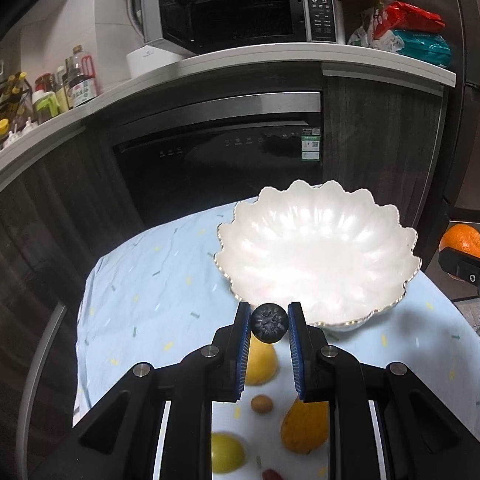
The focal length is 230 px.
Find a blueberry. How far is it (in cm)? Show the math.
Position in the image: (268, 320)
Opposite edges: (255, 308), (283, 336)
Apparent size = √((283 − 255)² + (336 − 308)²) = 40 px
Real size ≈ 2.1 cm
Distance from the camera = focal length × real size / apparent size = 230 × 2.1 / 40 = 12.1 cm
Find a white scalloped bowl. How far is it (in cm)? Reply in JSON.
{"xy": [322, 247], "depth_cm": 36.3}
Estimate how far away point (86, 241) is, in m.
0.489
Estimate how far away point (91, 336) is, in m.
0.259
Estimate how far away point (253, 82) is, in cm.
39.7
